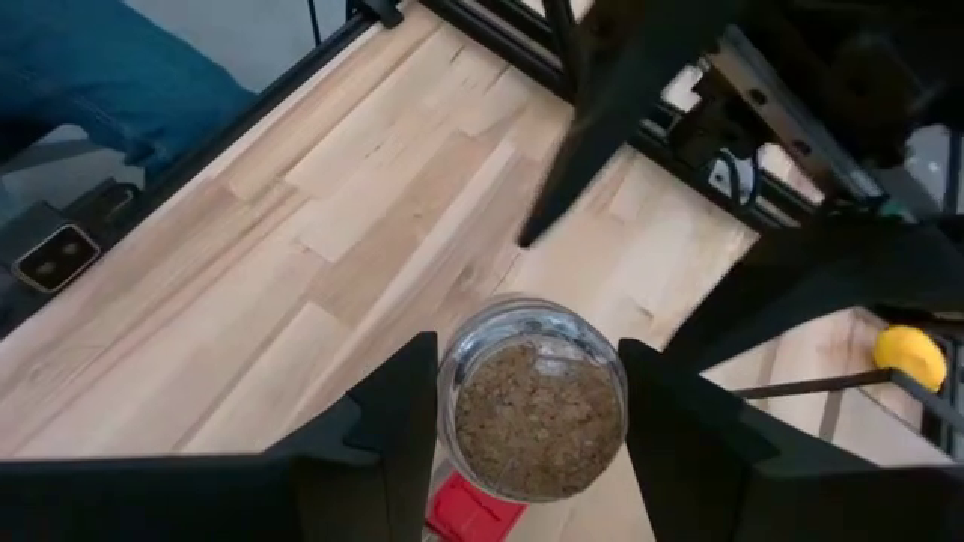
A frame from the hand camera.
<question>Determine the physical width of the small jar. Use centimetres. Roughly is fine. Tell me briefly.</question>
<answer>Looks like 3 cm.</answer>
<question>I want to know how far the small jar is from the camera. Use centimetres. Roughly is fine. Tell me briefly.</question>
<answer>Estimated at 9 cm.</answer>
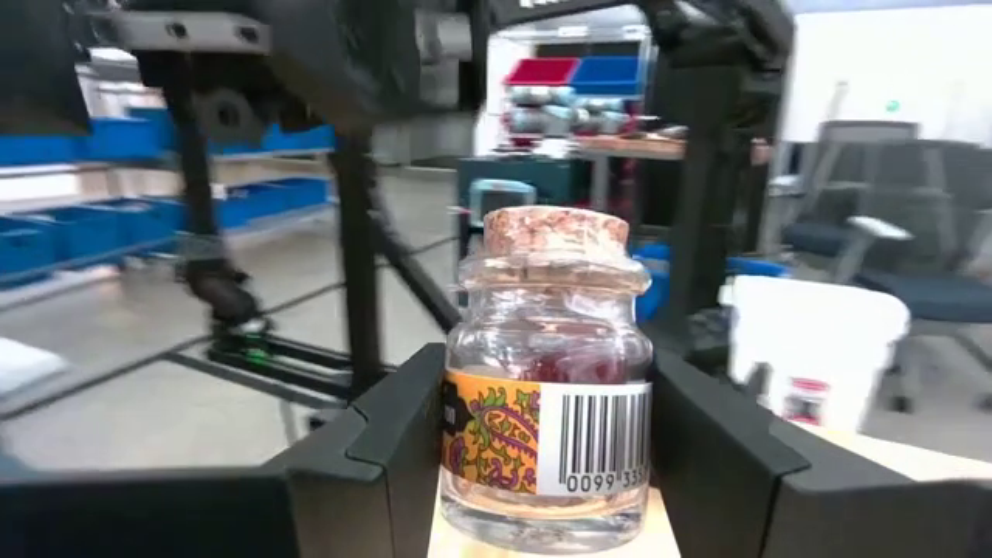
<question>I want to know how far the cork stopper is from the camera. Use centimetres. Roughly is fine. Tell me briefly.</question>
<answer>Estimated at 9 cm.</answer>
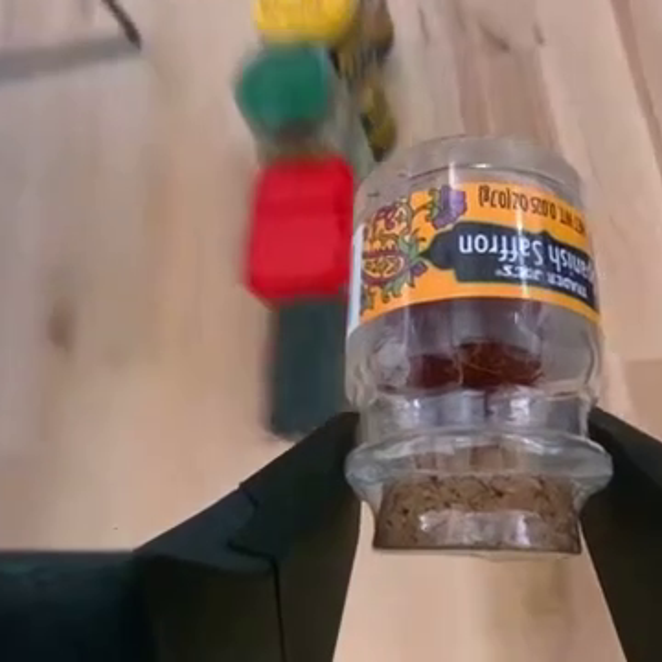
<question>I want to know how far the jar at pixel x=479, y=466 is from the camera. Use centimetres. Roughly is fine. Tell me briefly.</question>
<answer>Estimated at 8 cm.</answer>
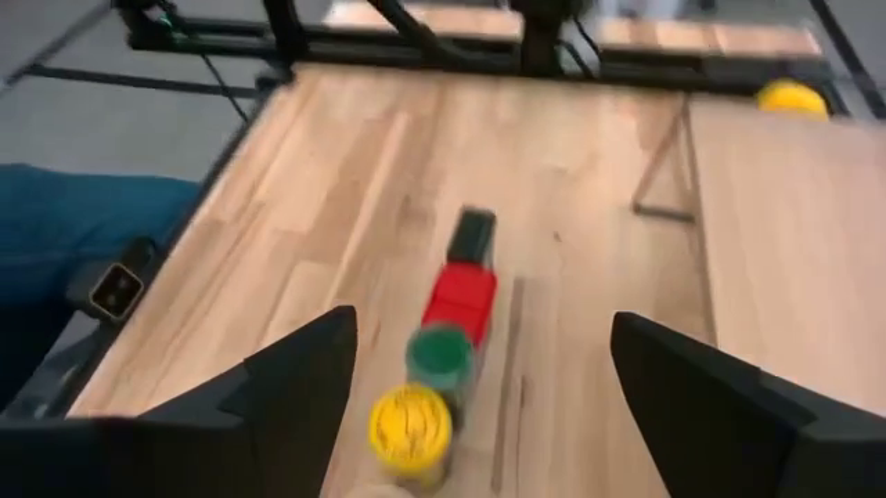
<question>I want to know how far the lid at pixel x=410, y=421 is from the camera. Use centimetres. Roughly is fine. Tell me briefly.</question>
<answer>Estimated at 26 cm.</answer>
